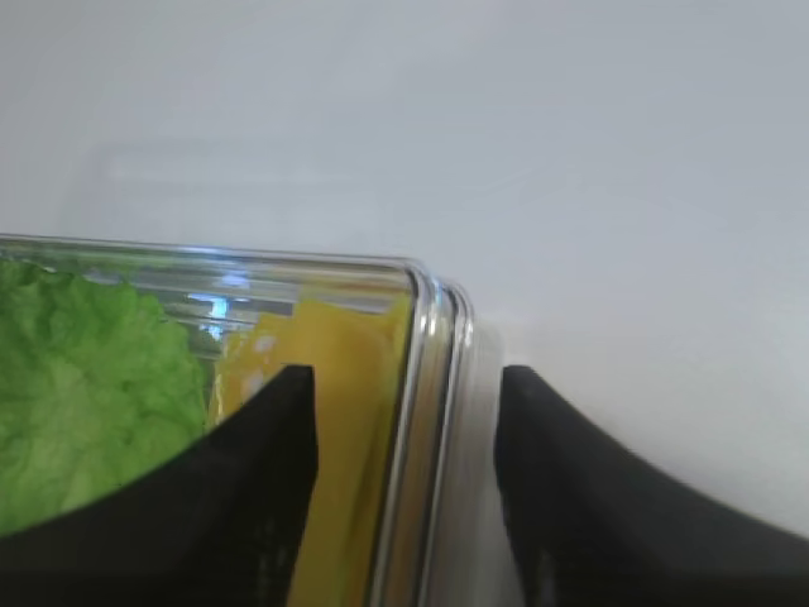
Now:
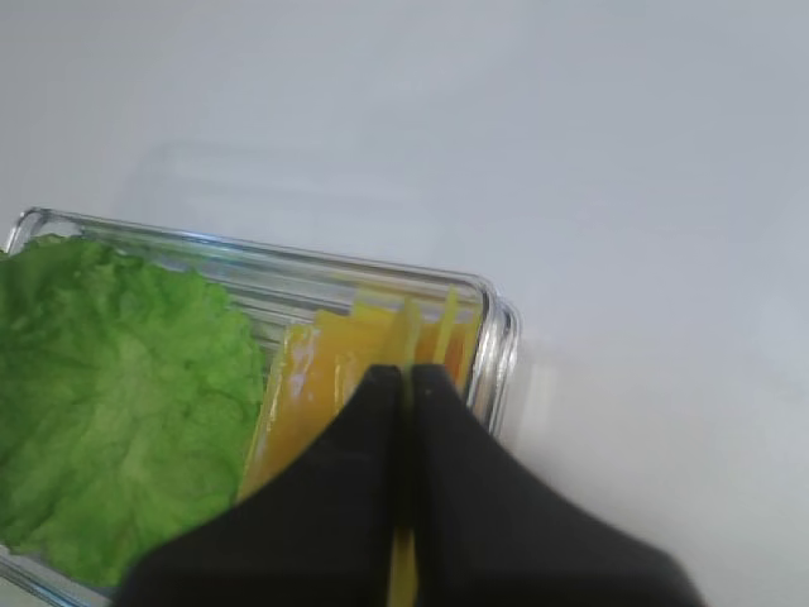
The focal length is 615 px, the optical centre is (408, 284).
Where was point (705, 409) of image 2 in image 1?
[701, 382]
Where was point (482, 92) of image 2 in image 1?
[426, 53]
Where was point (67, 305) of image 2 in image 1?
out of view
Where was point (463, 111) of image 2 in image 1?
[407, 76]
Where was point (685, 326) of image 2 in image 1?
[670, 290]
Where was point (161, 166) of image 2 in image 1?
[99, 173]
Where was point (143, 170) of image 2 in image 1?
[82, 180]
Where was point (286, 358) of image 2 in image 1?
[226, 369]
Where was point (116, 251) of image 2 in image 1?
[43, 268]
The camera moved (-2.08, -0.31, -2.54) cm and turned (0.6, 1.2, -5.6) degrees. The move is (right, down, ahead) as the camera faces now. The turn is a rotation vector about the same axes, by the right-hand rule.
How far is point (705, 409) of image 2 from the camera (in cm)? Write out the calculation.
In image 1: (701, 382)
Lens distortion: small
Without the rotation = (701, 382) rotated by (-0.6, -1.2, 5.6) degrees = (675, 415)
Parallax in x = 675 − 705 = -30 px
Pixels from centre = 675 − 408 = 267 px
Depth = (focal length × move right − pixels from centre × move ahead) ÷ parallax = (615 × (-2.08) − 267 × (-2.54)) ÷ (-30) = (-1279.2 − (-678.18)) ÷ (-30) = -601.02 ÷ (-30) = 20.0 cm
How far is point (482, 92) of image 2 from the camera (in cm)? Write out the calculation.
In image 1: (426, 53)
Lens distortion: small
Without the rotation = (426, 53) rotated by (-0.6, -1.2, 5.6) degrees = (435, 63)
Parallax in x = 435 − 482 = -47 px
Pixels from centre = 435 − 408 = 27 px
Depth = (focal length × move right − pixels from centre × move ahead) ÷ parallax = (615 × (-2.08) − 27 × (-2.54)) ÷ (-47) = (-1279.2 − (-68.58)) ÷ (-47) = -1210.62 ÷ (-47) = 25.8 cm
